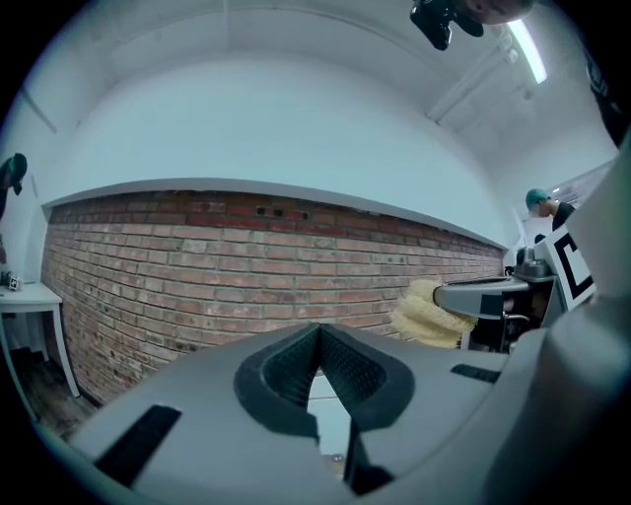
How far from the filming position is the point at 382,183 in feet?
2.021

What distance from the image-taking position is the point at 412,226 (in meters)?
0.813

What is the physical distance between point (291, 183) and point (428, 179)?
2.793 ft

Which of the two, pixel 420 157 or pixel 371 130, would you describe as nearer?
pixel 371 130

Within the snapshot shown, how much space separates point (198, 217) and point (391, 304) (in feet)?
3.195

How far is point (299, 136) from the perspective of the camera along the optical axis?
0.545 meters

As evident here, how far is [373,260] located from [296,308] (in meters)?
0.416

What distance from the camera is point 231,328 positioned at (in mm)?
482

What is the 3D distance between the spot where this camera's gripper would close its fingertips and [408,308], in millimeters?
115

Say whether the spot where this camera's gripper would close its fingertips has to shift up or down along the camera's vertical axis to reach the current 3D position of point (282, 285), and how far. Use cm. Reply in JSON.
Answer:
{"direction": "down", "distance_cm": 8.0}

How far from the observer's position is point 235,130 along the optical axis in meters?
0.475

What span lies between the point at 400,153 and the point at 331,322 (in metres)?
0.979

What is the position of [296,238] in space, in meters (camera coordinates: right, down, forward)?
(-0.088, -0.055, 0.614)

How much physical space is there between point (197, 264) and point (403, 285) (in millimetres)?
964

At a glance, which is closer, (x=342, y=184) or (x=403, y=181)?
(x=342, y=184)

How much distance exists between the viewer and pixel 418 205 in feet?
2.193

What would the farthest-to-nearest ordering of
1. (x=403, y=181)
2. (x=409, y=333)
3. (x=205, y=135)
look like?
(x=403, y=181), (x=205, y=135), (x=409, y=333)

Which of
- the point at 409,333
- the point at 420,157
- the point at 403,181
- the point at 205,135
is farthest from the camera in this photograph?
the point at 420,157

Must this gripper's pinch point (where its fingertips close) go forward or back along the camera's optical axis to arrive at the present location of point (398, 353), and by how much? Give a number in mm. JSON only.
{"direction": "back", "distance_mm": 52}

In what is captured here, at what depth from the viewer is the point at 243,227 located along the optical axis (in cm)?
56.3

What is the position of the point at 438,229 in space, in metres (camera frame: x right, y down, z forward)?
(0.868, -0.159, 0.894)

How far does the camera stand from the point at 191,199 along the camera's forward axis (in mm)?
518

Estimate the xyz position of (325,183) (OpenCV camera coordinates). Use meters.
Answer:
(0.032, -0.256, 0.535)

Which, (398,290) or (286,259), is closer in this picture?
(286,259)

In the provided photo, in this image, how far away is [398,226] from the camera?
0.779 metres

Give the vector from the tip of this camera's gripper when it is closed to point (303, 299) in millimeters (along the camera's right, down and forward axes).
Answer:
(-64, 138, 466)

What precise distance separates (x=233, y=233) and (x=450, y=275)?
1.352 m
